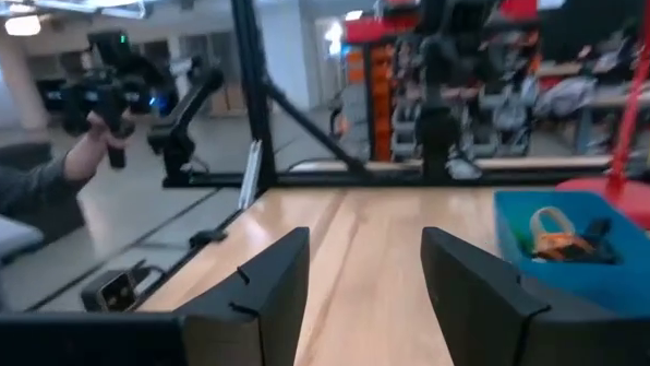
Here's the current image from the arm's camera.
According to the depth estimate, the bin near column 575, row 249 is 1.2 feet from the camera.
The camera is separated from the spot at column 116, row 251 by 7.9 feet.
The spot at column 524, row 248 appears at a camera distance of 1.4 feet.
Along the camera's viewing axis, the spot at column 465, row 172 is 2.3 feet out.
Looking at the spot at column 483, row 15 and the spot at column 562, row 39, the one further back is the spot at column 562, row 39.
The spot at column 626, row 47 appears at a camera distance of 9.2 feet.
